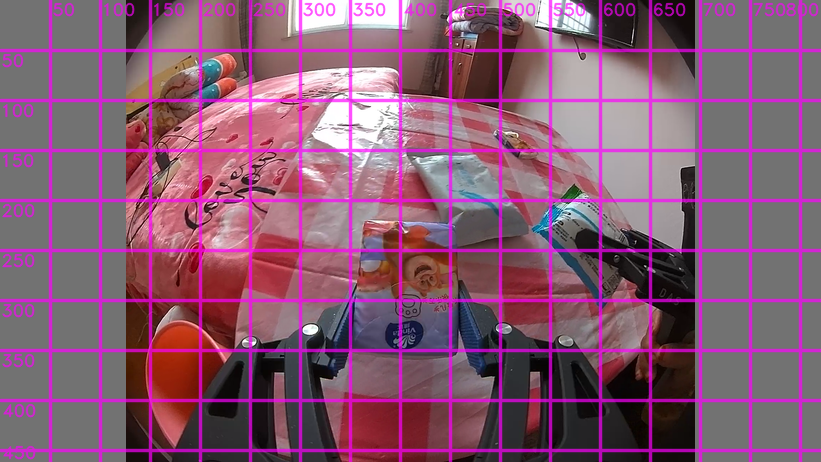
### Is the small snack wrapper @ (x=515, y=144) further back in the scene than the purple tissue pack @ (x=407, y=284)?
Yep.

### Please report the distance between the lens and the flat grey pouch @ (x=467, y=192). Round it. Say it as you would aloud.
Twenty centimetres.

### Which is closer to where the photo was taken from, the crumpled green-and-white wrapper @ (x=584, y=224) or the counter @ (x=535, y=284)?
The crumpled green-and-white wrapper.

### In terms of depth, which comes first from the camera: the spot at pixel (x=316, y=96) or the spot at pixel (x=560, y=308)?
The spot at pixel (x=560, y=308).

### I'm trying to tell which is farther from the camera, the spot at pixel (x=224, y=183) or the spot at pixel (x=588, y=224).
The spot at pixel (x=224, y=183).

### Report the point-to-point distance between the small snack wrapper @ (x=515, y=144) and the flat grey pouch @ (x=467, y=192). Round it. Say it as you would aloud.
Twenty-one centimetres.

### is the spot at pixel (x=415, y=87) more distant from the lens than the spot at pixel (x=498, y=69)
Yep.

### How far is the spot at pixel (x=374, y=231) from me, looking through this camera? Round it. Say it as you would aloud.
Twelve centimetres.

